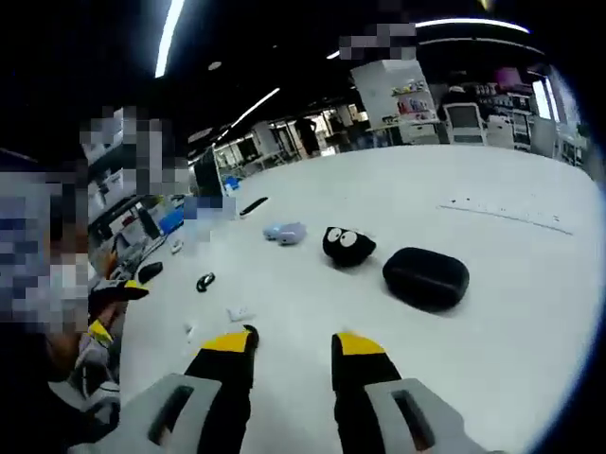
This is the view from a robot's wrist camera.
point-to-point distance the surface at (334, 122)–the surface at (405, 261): 578.6 cm
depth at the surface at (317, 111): 479.3 cm
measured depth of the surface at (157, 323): 26.7 cm
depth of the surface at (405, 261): 17.8 cm
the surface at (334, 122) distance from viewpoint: 482.7 cm
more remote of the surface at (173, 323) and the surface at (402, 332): the surface at (173, 323)
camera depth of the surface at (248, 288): 27.8 cm
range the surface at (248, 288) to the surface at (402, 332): 21.1 cm
